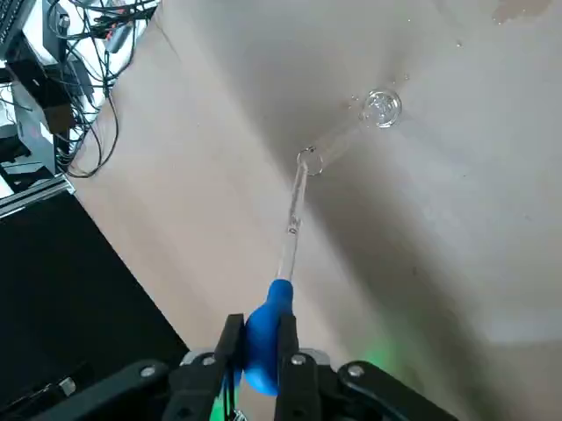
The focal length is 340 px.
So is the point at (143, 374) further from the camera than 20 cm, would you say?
no

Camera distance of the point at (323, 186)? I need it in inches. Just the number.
25.3

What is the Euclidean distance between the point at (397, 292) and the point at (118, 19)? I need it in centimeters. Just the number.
77.1

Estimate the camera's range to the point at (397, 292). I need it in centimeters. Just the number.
66.5

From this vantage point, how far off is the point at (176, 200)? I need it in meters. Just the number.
0.915

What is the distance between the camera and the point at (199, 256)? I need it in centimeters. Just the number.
98.2

